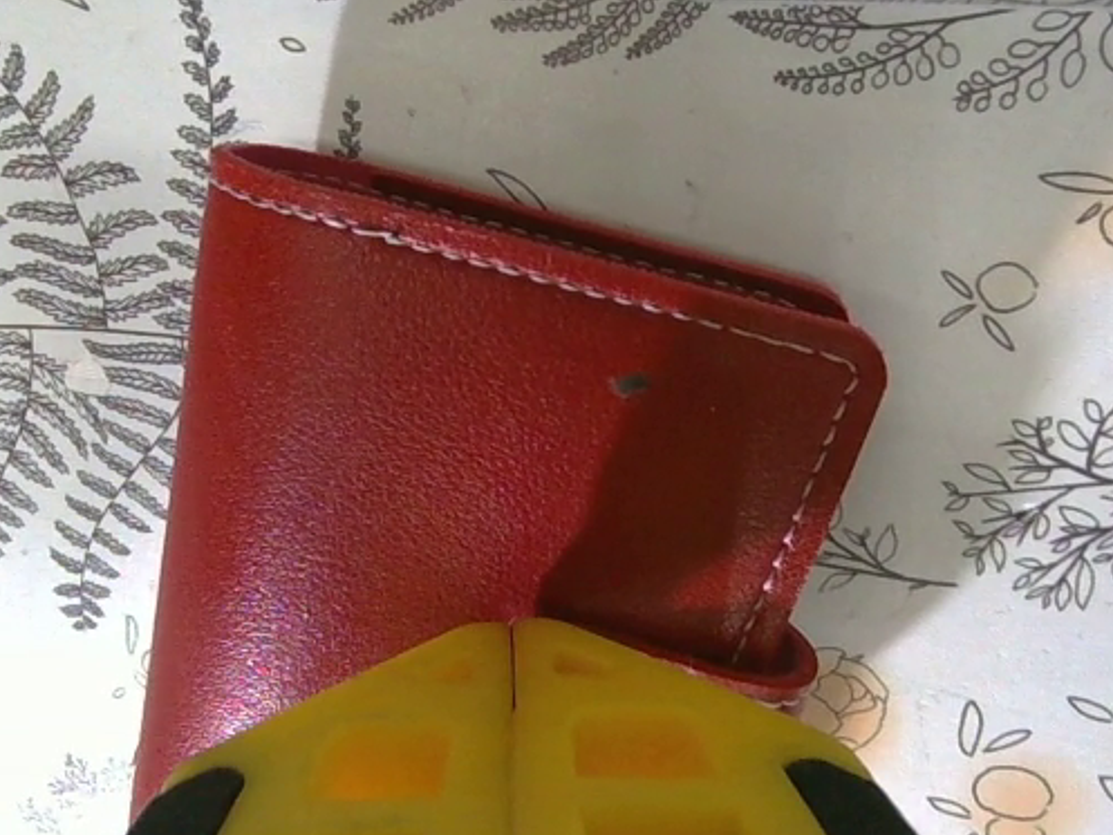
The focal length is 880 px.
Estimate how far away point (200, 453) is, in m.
0.101
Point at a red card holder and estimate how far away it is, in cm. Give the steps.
Pixel: (466, 408)
Endpoints: (174, 473), (815, 551)
Apparent span = √((815 - 174)² + (551 - 473)²) = 646 px
Actual span ≈ 7.3 cm
Distance = focal length · actual span / apparent span = 880 · 7.3 / 646 = 9.9 cm
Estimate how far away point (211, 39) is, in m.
0.109
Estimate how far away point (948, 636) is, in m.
0.105
